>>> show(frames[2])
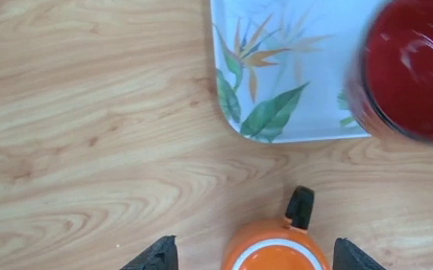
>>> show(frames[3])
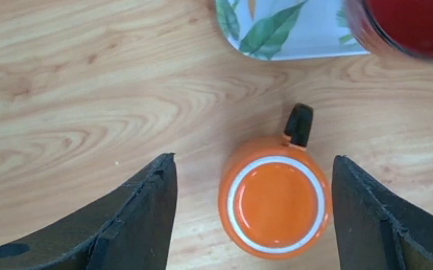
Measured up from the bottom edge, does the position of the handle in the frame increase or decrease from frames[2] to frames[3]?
Increase
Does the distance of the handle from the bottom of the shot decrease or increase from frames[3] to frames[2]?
Decrease
